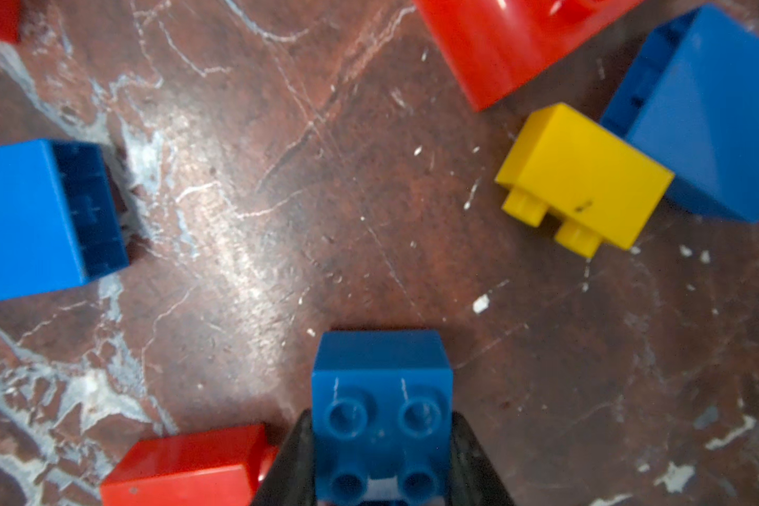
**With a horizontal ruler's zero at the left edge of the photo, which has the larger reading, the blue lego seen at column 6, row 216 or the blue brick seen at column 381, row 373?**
The blue brick.

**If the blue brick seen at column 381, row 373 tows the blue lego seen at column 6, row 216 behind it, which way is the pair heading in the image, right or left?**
Right.

